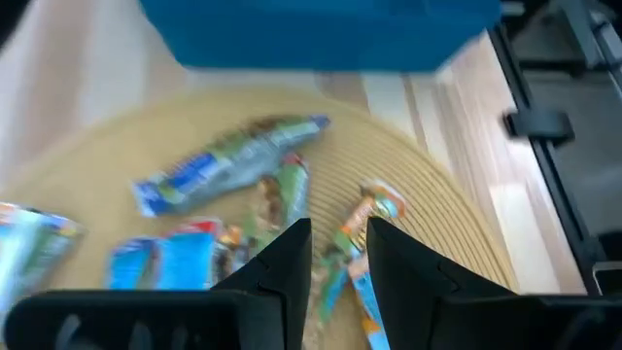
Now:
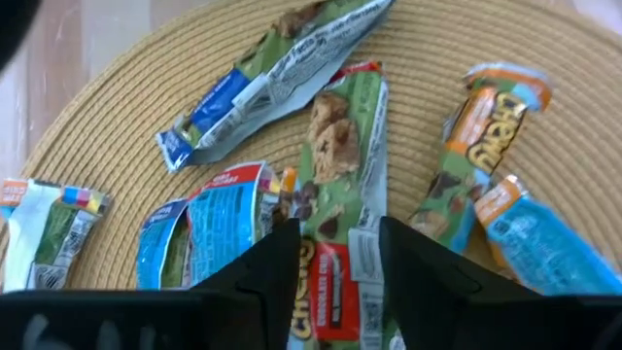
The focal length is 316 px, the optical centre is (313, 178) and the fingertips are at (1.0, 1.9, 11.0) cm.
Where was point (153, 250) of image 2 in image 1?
[124, 273]
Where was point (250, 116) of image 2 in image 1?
[214, 185]
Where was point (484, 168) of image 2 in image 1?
[357, 247]
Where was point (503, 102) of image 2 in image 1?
[377, 208]
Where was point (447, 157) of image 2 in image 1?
[338, 233]
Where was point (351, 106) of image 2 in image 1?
[284, 190]
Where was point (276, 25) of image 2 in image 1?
[242, 129]
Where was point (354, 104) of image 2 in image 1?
[286, 189]
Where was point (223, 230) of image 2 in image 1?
[185, 265]
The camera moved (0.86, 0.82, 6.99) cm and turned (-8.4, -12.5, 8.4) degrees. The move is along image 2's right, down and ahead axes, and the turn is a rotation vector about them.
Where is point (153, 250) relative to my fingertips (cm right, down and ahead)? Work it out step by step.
In image 1: (124, 273)
Lens distortion: small
With the camera's turn undone = (124, 273) rotated by (8.4, 12.5, -8.4) degrees = (223, 236)
Disparity in x = 223 - 153 = 70 px
Pixels from centre = 223 - 313 = -90 px
Depth = (focal length · move right - pixels from centre · move ahead) / disparity = (316 · 0.86 - (-90) · 6.99) / 70 = (271.76 - (-629.1)) / 70 = 900.86 / 70 = 12.9 cm
Right of the camera = (x - centre x) · depth / focal length = (153 - 313) · 12.9 / 316 = -6.5 cm
Down from the camera = (y - centre y) · depth / focal length = (250 - 178) · 12.9 / 316 = 2.9 cm
Offset = (right, down, depth) - fingertips = (-6.5, 2.9, 12.9) - (1.0, 1.9, 11.0) = (-7.5, 1.0, 1.9) cm
Would the fingertips close on that exact spot? no
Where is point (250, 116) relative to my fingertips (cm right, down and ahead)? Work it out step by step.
In image 1: (214, 185)
Lens distortion: small
With the camera's turn undone = (214, 185) rotated by (8.4, 12.5, -8.4) degrees = (284, 148)
Disparity in x = 284 - 250 = 34 px
Pixels from centre = 284 - 313 = -29 px
Depth = (focal length · move right - pixels from centre · move ahead) / disparity = (316 · 0.86 - (-29) · 6.99) / 34 = (271.76 - (-202.71)) / 34 = 474.47 / 34 = 14.0 cm
Right of the camera = (x - centre x) · depth / focal length = (250 - 313) · 14.0 / 316 = -2.8 cm
Down from the camera = (y - centre y) · depth / focal length = (116 - 178) · 14.0 / 316 = -2.7 cm
Offset = (right, down, depth) - fingertips = (-2.8, -2.7, 14.0) - (1.0, 1.9, 11.0) = (-3.8, -4.6, 3.0) cm
Would the fingertips close on that exact spot? no
